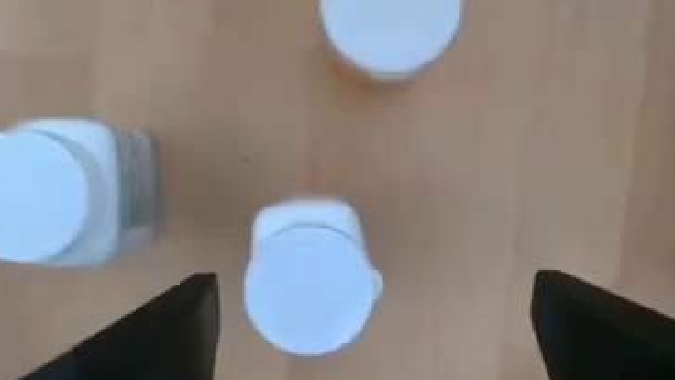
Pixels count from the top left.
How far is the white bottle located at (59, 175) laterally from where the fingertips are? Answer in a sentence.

The left/right gap between the gripper fingers and the white bottle located at (59, 175) measures 0.088 metres to the left.

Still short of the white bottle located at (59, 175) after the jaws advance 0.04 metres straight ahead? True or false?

true

